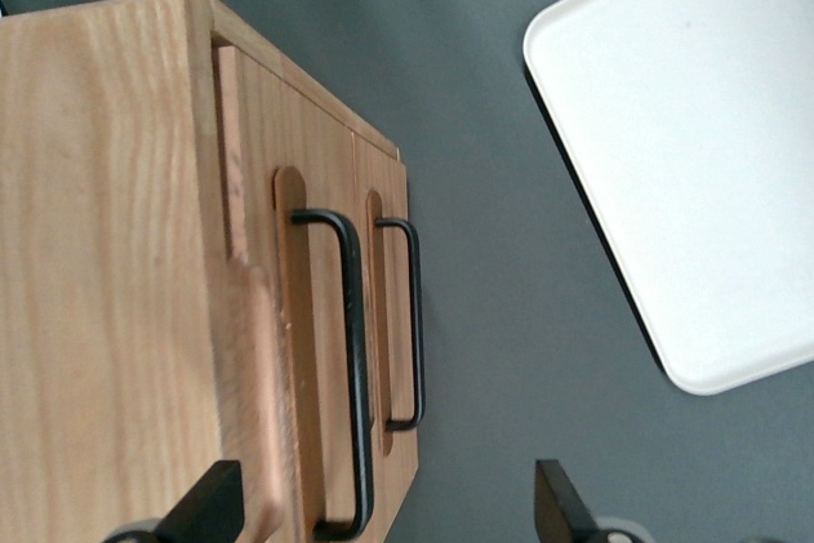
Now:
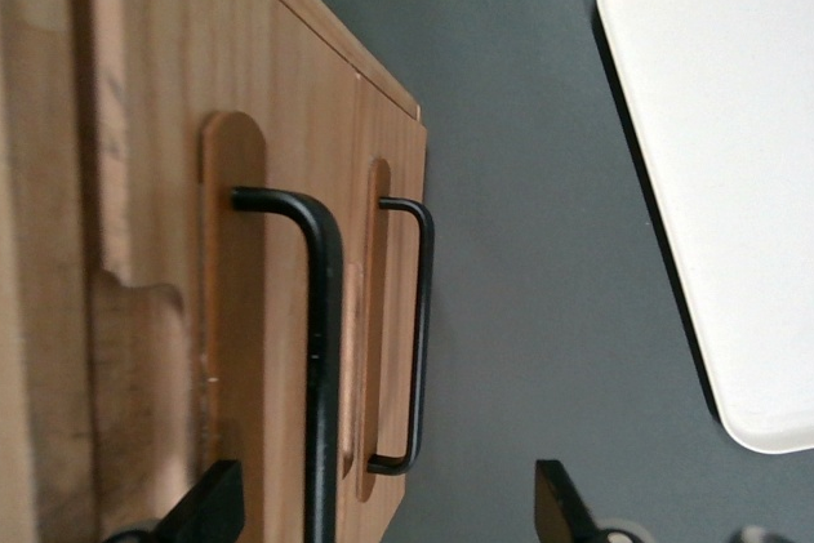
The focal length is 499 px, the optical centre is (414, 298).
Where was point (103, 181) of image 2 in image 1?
[232, 209]
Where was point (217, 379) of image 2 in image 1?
[290, 326]
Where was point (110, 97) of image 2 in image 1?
[233, 164]
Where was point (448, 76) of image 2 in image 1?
[418, 123]
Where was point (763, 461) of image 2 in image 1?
[705, 401]
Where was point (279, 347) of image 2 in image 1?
[321, 315]
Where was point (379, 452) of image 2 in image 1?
[394, 417]
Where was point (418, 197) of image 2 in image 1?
[404, 216]
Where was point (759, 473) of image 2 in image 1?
[704, 413]
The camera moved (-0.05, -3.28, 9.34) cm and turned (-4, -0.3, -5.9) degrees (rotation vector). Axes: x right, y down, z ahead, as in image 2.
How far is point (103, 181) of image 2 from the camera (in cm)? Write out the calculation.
Match in image 1: (232, 209)
Lens distortion: small
With the camera's turn undone = (232, 209) rotated by (4, 0.3, 5.9) degrees = (244, 154)
Parallax in x = 244 - 103 = 141 px
Pixels from centre = 244 - 414 = -170 px
Depth = (focal length * move right - pixels from centre * move ahead) / parallax = (499 * (-0.05) - (-170) * 9.34) / 141 = (-24.95 - (-1587.8)) / 141 = 1562.85 / 141 = 11.1 cm
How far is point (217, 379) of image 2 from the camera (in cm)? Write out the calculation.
Match in image 1: (290, 326)
Lens distortion: small
With the camera's turn undone = (290, 326) rotated by (4, 0.3, 5.9) degrees = (292, 278)
Parallax in y = 278 - 379 = -101 px
Pixels from centre = 278 - 298 = -20 px
Depth = (focal length * move down - pixels from centre * move ahead) / parallax = (499 * (-3.28) - (-20) * 9.34) / (-101) = (-1636.72 - (-186.8)) / (-101) = -1449.92 / (-101) = 14.4 cm
